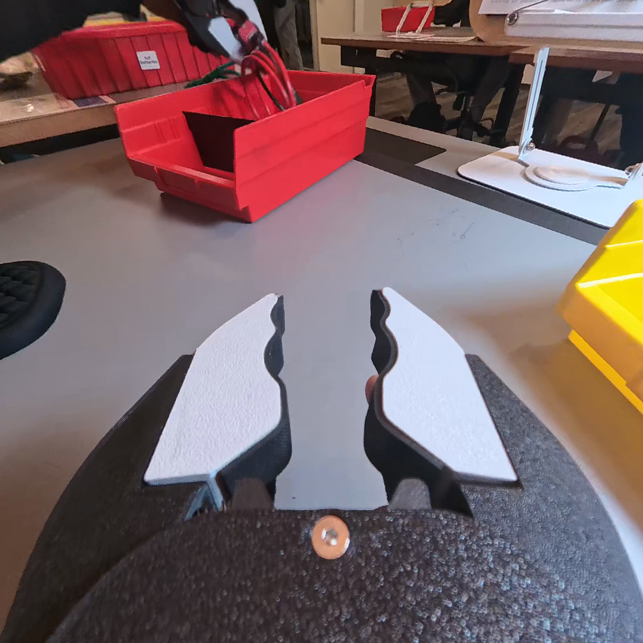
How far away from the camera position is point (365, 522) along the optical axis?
52 mm

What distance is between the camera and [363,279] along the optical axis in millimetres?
295

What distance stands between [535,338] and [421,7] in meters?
2.260

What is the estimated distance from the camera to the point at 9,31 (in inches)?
12.52

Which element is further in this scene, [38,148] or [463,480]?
[38,148]

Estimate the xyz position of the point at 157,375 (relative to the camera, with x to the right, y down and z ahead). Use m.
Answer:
(-0.119, 0.039, 0.233)

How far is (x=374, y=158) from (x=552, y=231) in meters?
0.286

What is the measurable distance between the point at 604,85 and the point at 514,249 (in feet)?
4.822

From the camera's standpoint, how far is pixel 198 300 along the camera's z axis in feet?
0.946

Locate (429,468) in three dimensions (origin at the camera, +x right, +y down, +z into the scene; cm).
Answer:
(2.2, 3.0, 6.4)

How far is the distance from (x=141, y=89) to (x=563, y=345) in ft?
3.054

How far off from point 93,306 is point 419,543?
1.090 feet

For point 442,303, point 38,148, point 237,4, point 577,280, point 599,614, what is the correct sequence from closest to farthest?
point 599,614
point 577,280
point 442,303
point 237,4
point 38,148

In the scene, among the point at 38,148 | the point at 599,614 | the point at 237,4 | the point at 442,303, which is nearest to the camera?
the point at 599,614

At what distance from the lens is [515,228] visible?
33.9cm

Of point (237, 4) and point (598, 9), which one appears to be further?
point (237, 4)

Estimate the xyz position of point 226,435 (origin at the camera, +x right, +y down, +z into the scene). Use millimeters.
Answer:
(-21, 25, 71)

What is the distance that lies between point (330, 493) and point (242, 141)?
311mm

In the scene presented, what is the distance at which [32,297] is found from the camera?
0.276m

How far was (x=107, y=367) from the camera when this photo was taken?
0.241 metres

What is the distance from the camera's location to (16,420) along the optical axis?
215mm

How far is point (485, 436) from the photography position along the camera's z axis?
0.225ft
